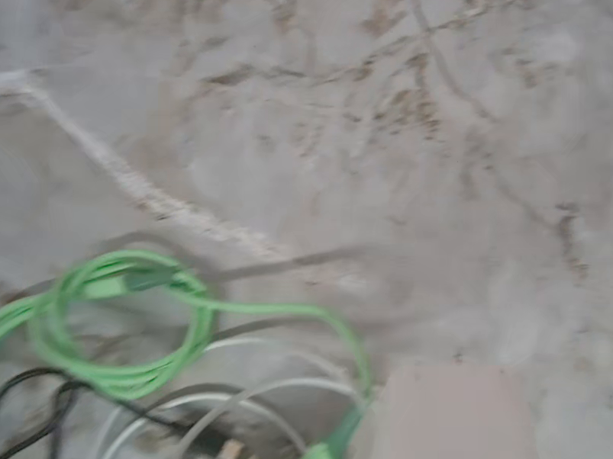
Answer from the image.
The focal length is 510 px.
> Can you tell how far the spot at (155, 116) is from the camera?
approx. 29.2 cm
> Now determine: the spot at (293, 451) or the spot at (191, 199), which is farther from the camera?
the spot at (191, 199)
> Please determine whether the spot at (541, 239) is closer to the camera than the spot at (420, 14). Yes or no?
yes
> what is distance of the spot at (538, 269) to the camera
approx. 20.8 cm
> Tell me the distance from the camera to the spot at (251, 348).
approx. 24.1 cm
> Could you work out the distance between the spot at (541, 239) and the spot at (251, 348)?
approx. 13.7 cm
